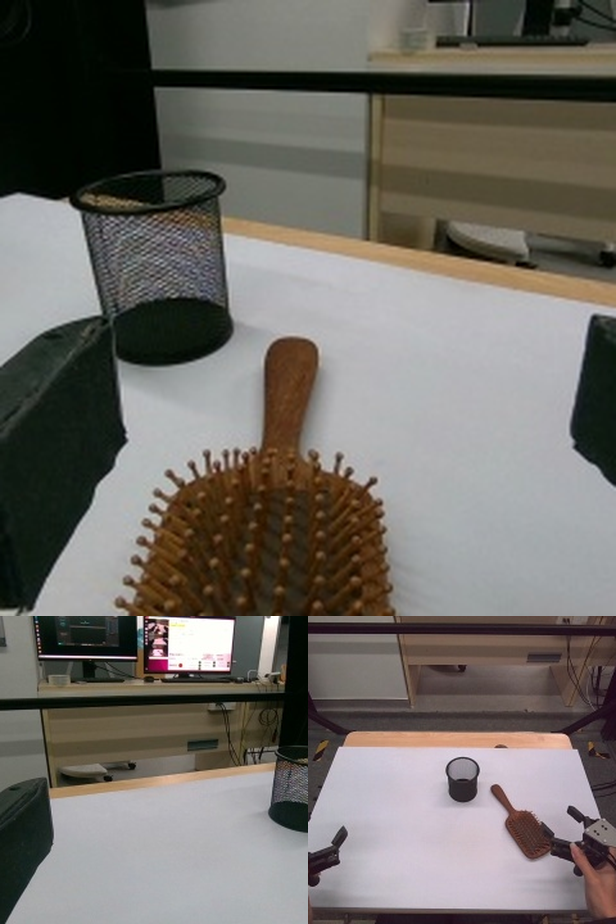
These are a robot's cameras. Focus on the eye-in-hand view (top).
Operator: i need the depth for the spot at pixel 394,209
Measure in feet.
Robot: 5.3
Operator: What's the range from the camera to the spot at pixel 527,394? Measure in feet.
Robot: 1.0
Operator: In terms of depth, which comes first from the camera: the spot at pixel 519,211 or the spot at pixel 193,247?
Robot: spot at pixel 193,247
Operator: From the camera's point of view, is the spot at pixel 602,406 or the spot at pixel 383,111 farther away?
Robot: spot at pixel 383,111
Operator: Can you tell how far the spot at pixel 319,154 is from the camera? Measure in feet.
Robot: 5.3
